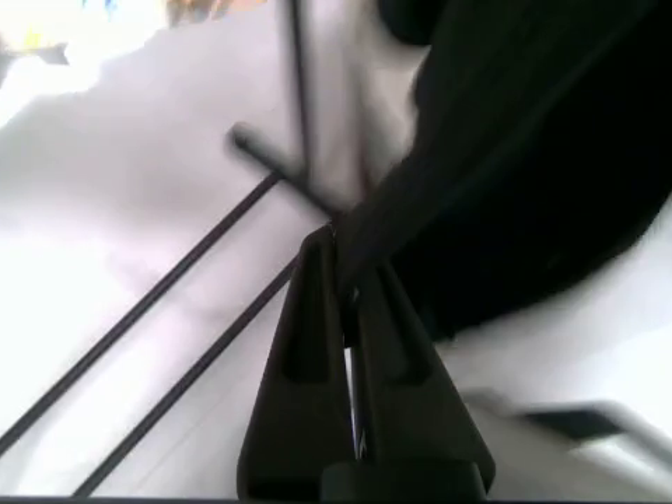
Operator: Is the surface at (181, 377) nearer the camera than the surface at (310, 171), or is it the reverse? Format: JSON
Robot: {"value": "surface at (181, 377)"}
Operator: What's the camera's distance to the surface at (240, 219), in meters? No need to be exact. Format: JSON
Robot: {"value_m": 0.79}
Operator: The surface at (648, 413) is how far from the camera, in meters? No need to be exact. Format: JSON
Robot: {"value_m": 0.71}
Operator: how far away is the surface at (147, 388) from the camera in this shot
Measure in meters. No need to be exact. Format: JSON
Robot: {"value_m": 0.66}
